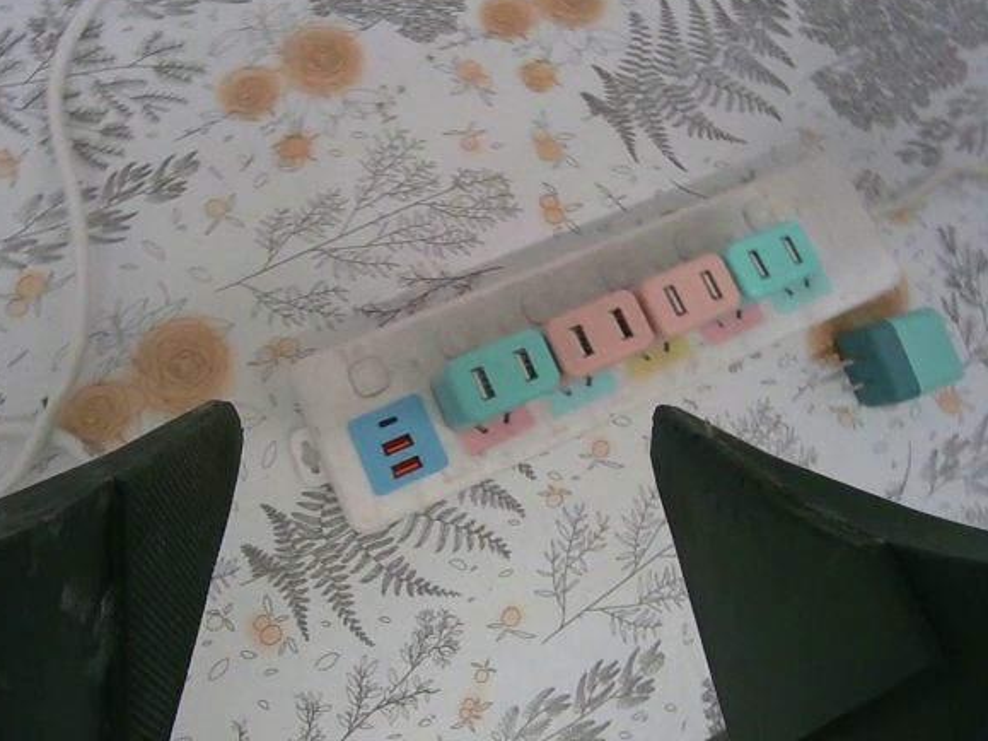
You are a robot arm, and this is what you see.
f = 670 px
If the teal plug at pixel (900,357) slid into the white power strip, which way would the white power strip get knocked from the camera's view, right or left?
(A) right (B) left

(B) left

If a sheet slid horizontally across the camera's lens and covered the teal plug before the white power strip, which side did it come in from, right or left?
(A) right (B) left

(A) right

